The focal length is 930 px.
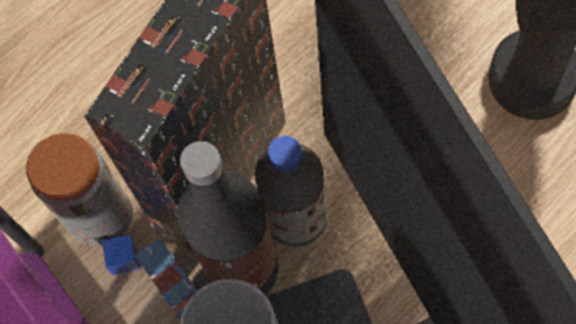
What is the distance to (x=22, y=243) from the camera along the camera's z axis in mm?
974

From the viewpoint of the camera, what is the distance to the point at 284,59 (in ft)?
3.60

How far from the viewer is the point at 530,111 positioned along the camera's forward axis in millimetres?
1026

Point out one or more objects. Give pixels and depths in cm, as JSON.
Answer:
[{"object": "monitor", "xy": [517, 321], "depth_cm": 57.9}, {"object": "jar", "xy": [78, 189], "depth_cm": 88.8}]

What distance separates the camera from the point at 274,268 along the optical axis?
0.96 metres

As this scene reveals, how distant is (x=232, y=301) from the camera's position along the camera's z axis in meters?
0.95

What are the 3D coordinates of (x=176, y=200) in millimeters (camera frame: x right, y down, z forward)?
(-100, 35, 851)

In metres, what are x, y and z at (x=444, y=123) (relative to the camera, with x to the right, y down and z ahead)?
(0.091, -0.022, 0.537)

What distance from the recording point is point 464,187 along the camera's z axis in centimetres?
55.6

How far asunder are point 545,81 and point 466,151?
0.52 meters

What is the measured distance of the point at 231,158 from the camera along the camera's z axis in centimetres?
94.0

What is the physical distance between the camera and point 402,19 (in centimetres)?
53.8
